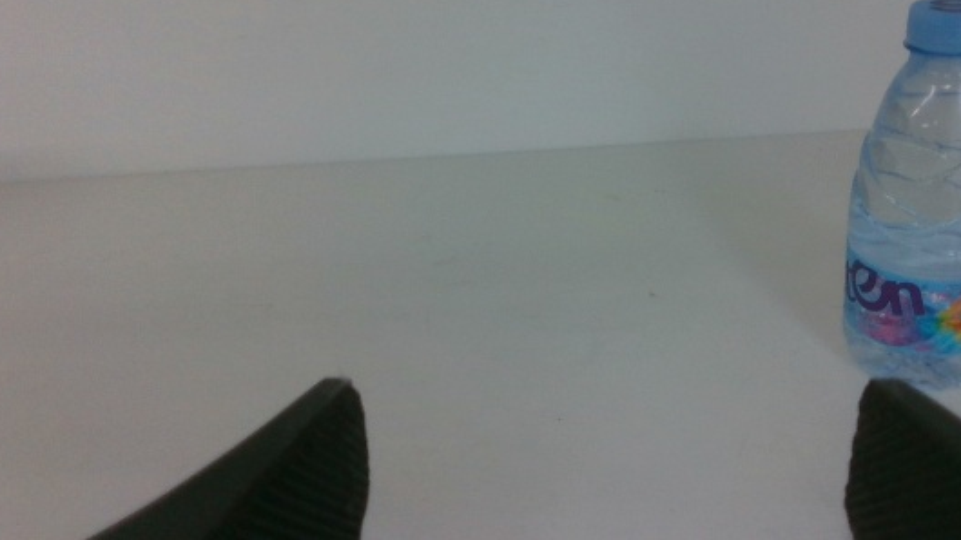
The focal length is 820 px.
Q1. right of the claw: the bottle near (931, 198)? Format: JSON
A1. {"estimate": true}

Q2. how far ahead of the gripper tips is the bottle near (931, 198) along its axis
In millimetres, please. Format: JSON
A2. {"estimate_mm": 202}

